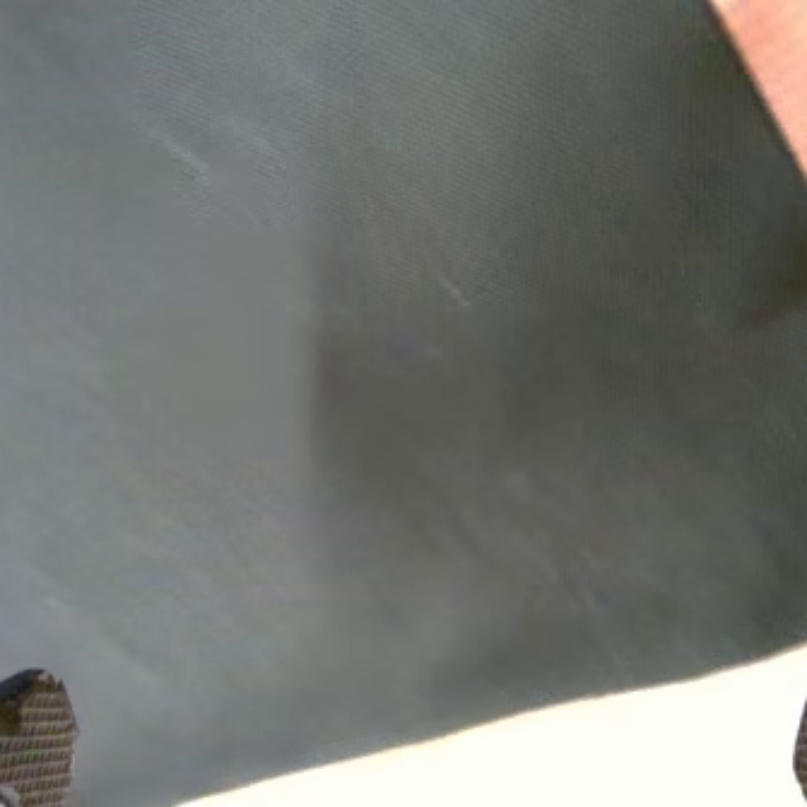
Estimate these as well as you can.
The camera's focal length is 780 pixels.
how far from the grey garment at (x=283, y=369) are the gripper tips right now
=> approximately 8.1 centimetres
